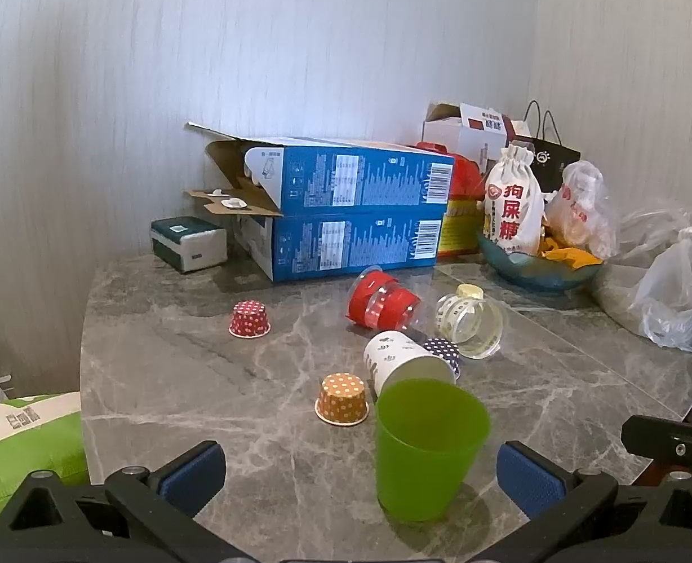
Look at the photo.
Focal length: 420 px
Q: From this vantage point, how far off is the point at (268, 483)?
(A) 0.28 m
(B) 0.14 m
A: A
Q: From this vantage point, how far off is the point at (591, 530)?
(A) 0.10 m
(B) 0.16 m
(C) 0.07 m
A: C
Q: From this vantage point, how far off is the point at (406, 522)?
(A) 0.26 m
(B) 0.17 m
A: A
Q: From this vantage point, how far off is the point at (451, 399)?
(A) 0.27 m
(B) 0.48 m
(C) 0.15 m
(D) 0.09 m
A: A
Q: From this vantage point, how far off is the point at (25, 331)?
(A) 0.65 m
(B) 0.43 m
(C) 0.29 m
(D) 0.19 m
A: A
